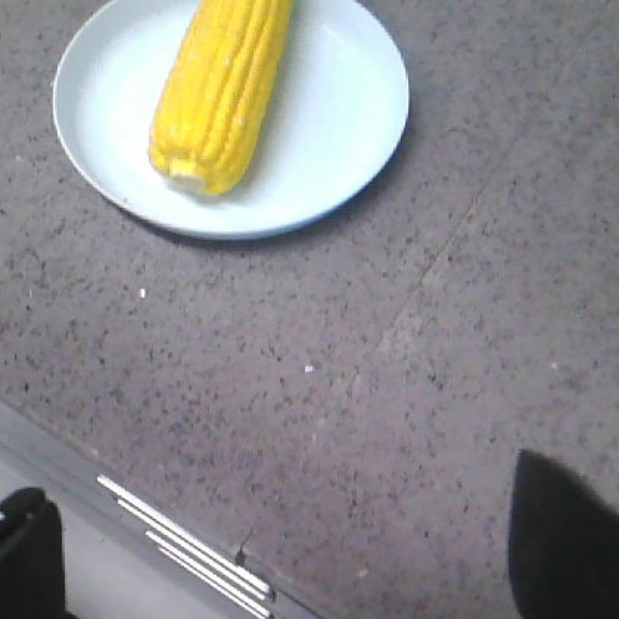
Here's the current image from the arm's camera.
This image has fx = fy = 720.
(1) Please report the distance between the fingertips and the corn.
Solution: 27.7 cm
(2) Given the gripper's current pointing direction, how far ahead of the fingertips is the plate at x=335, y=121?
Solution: 31.2 cm
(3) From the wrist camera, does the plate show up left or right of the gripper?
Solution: right
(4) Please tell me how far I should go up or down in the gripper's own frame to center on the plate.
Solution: up 4.2 cm
